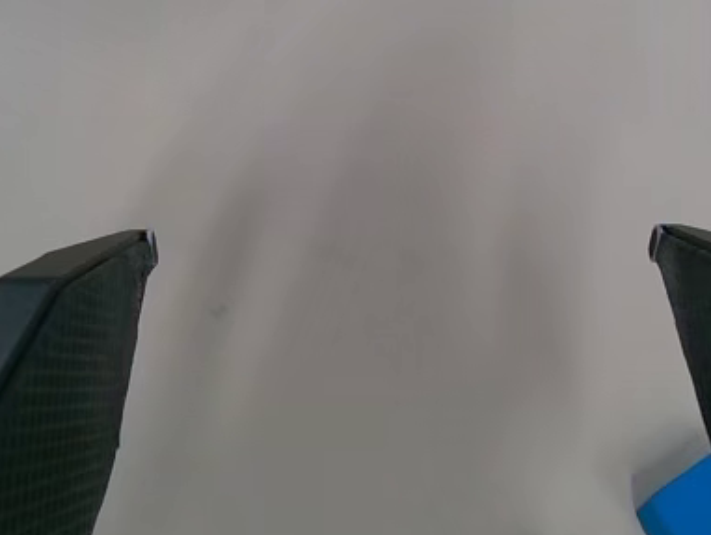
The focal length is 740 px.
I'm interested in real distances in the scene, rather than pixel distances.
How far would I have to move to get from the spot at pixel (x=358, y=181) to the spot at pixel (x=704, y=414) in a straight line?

about 15.1 cm

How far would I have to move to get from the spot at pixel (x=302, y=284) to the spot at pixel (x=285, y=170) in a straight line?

about 4.4 cm

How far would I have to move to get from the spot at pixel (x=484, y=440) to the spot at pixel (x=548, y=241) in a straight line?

about 6.8 cm

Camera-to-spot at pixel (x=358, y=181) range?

about 22.8 cm

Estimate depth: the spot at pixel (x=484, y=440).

about 17.7 cm

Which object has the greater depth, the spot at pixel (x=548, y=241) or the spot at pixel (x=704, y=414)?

the spot at pixel (x=548, y=241)

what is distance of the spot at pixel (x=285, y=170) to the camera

about 22.9 cm

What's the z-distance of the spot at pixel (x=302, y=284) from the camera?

about 20.2 cm

